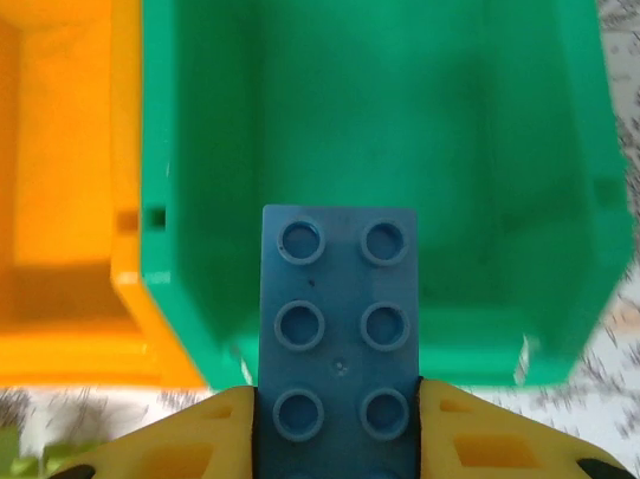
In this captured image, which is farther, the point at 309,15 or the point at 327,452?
the point at 309,15

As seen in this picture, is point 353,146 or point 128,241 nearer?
point 128,241

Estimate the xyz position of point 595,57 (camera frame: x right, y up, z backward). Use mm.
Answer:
(67, 44, -109)

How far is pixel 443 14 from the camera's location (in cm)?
19.2

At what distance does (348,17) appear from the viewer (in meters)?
0.199

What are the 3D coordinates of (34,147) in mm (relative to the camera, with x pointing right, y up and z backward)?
(-136, 44, -220)

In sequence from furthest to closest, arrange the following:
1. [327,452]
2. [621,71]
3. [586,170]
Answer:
[621,71] > [586,170] > [327,452]

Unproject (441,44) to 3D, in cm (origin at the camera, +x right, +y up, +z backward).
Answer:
(5.1, 8.2, -19.1)

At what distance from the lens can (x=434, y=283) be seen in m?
0.184

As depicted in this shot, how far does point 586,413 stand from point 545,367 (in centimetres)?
5.1

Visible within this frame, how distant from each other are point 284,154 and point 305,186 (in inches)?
0.66

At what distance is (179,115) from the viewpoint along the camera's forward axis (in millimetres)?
126

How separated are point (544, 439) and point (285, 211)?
5.6 centimetres

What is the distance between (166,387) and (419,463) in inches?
4.71

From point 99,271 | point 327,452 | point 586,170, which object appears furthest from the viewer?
point 99,271

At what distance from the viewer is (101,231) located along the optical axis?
0.211m

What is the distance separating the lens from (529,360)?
142 millimetres

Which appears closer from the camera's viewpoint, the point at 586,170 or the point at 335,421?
the point at 335,421

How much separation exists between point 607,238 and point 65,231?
8.43 inches

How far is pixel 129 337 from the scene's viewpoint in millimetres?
161

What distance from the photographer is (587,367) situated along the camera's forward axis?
0.571 ft

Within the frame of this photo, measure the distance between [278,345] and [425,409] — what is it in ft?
0.090

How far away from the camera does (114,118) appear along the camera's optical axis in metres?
0.130
